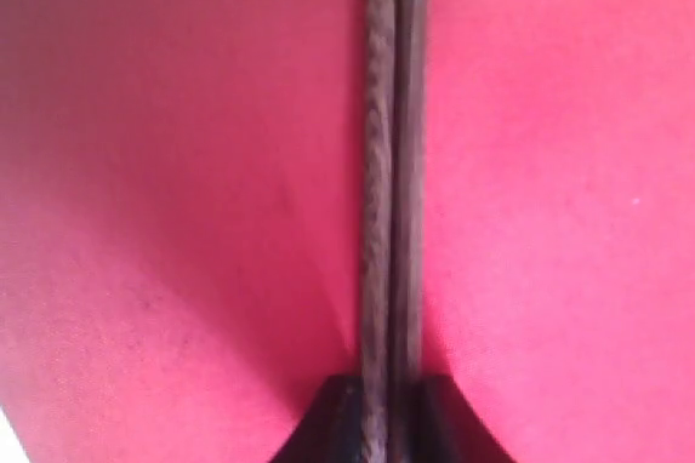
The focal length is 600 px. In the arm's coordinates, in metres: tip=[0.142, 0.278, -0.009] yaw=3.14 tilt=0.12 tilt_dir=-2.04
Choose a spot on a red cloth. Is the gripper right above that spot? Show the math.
Red cloth: pixel (182, 124)
Where the gripper would land: (380, 397)
Gap right in the picture ≈ -0.039 m
Gap up in the picture ≈ 0.055 m
Picture right, in the arm's axes = (cos(yaw), sin(yaw)) = (cos(3.14), sin(3.14)) = (-1.000, 0.002)
Picture up, in the arm's axes = (-sin(yaw), cos(yaw)) = (-0.002, -1.000)
Move = gap right * picture right + gap up * picture up = -0.039 * (-1.000, 0.002) + 0.055 * (-0.002, -1.000) = (0.039, -0.055) m
Goal = tip + move = (0.142, 0.278) + (0.039, -0.055) = (0.181, 0.223) m
Distance to move = sqrt(0.039^2 + (-0.055)^2) = 0.067 m
Lined up (within 0.02 m)? 0.067 >= 0.02, so no
